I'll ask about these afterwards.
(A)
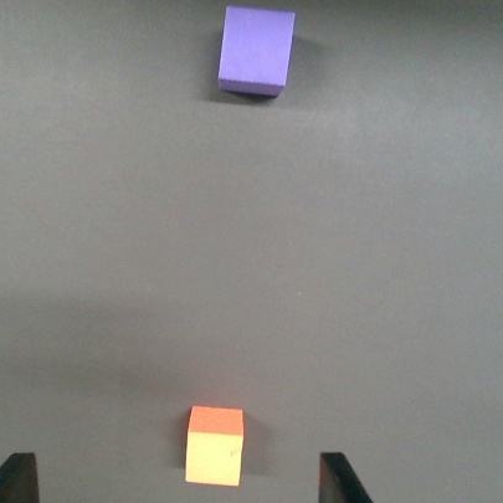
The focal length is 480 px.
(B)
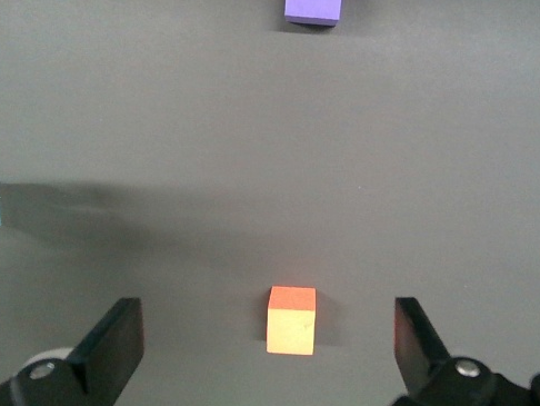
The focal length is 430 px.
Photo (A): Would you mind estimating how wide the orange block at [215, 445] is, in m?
0.060 meters.
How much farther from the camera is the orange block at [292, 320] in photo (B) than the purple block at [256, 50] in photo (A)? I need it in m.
0.114 meters.
